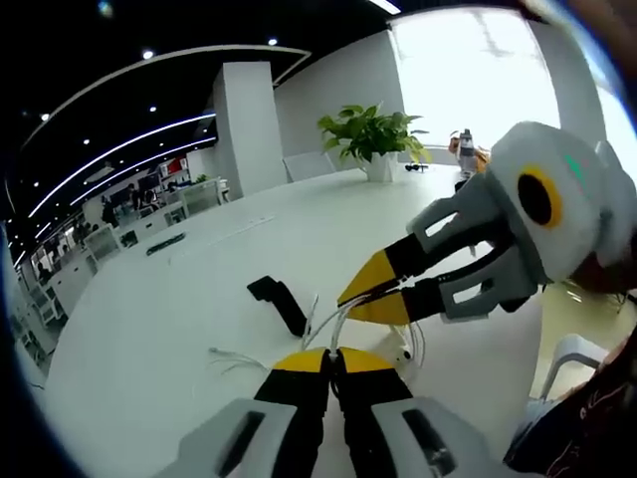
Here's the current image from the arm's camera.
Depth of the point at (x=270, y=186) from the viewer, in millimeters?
2703mm from the camera.
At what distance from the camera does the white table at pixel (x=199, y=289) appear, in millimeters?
Depth: 272mm.
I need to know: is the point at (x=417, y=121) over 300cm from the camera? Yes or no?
No
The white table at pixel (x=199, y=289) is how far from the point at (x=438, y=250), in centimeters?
Straight line: 31.0cm.
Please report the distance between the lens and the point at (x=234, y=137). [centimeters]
Approximately 214.3cm.
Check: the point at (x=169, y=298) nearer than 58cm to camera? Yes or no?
Yes
